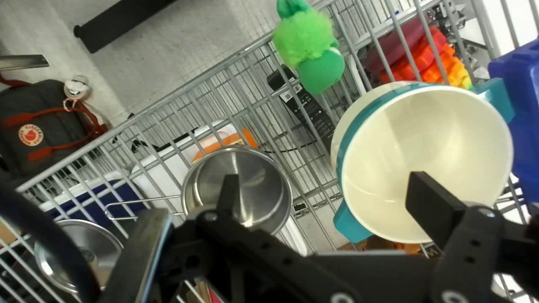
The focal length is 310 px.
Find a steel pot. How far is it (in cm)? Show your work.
Position in the image: (263, 179)
Endpoints: (186, 173), (292, 197)
Size in pixels = √((292 − 186)² + (197 − 173)²) = 109 px
Actual size ≈ 10.1 cm
Distance from the camera = focal length × actual size / size in pixels = 310 × 10.1 / 109 = 28.7 cm
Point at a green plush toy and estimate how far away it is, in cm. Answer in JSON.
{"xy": [309, 46], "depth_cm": 25.0}
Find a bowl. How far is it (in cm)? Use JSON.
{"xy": [421, 134], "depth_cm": 28.6}
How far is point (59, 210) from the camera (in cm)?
31.7
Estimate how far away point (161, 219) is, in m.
0.108
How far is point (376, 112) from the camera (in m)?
0.268
